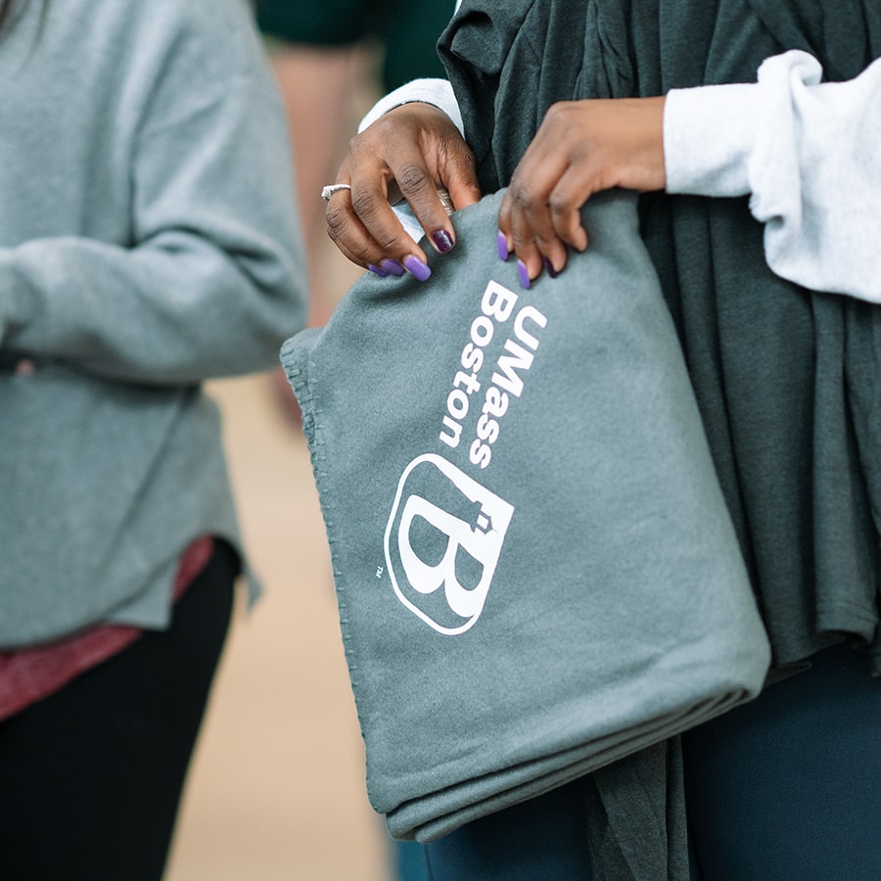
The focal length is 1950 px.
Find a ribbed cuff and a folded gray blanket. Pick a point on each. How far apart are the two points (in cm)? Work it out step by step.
Ribbed cuff: pixel (711, 138), depth ≈ 116.8 cm
Folded gray blanket: pixel (522, 525), depth ≈ 123.0 cm
Gap in the image plane ≈ 25.9 cm
Depth gap = 123.0 - 116.8 = 6.2 cm
Distance = sqrt(gap in the image plane^2 + depth gap^2) = sqrt(25.9^2 + 6.2^2) = 26.6 cm
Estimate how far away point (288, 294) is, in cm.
183.2
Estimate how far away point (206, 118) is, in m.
1.752
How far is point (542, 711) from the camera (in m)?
1.211
